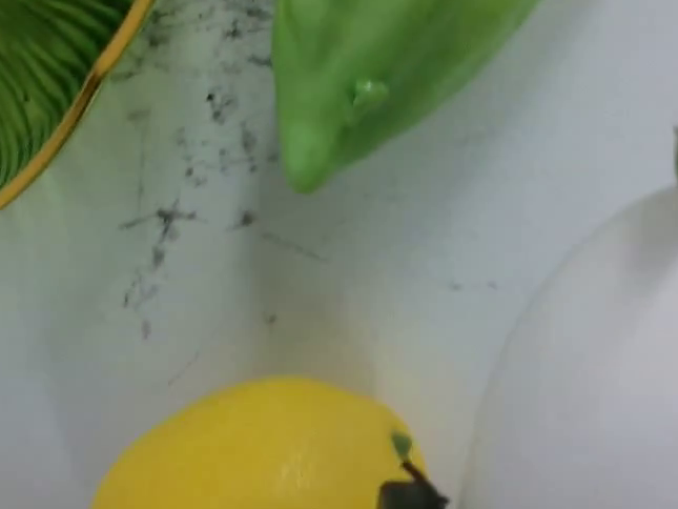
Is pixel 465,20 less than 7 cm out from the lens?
No.
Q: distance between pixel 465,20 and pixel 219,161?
89 mm.
